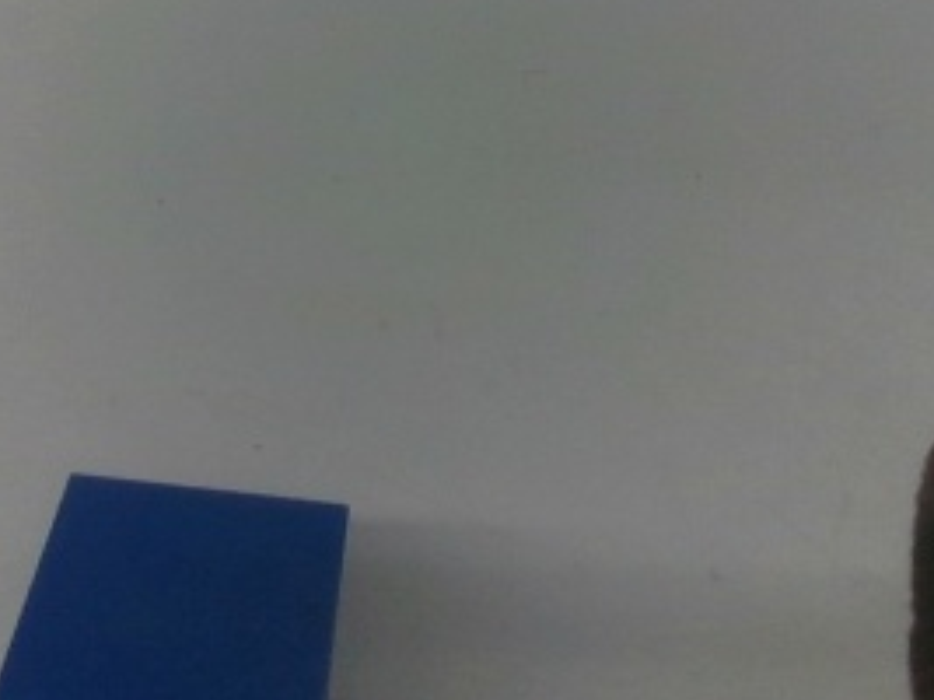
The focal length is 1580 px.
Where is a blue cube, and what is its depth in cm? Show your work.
Location: (176, 631)
Opposite edges: (14, 627), (330, 663)
Size in the image = sqrt((330 - 14)^2 + (663 - 627)^2) = 318 px
True size: about 5.1 cm
Depth = focal length * true size / size in the image = 1580 * 5.1 / 318 = 25.3 cm
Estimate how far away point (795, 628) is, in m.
0.334
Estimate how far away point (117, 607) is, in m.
0.261
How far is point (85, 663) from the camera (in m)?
0.252
